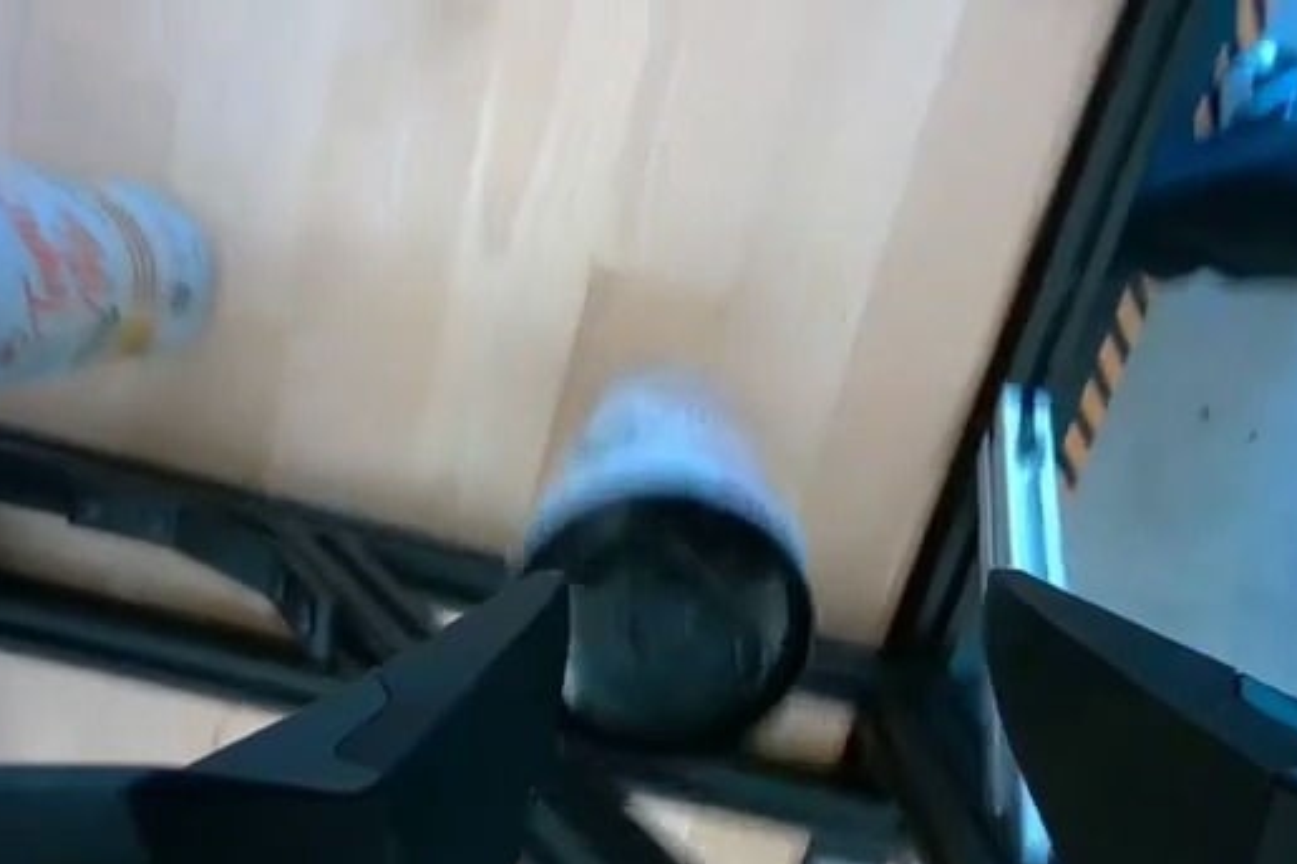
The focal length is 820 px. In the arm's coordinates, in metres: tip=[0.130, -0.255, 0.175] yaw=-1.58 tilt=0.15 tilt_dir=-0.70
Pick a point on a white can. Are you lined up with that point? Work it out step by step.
White can: at (44, 273)
Where the gripper would land: (735, 534)
Error right in the picture ≈ -0.155 m
Error up in the picture ≈ 0.045 m
Picture right, in the arm's axes = (cos(yaw), sin(yaw)) = (cos(-1.58), sin(-1.58)) = (-0.009, -1.000)
Picture up, in the arm's axes = (-sin(yaw), cos(yaw)) = (1.000, -0.009)
Move = error right × picture right + error up × picture up = -0.155 × (-0.009, -1.000) + 0.045 × (1.000, -0.009) = (0.046, 0.155) m
Target = tip + move = (0.130, -0.255) + (0.046, 0.155) = (0.176, -0.100) m
Length of the move = √(0.046² + 0.155²) = 0.162 m
Lined up (within 0.02 m)? 0.162 ≥ 0.02, so no
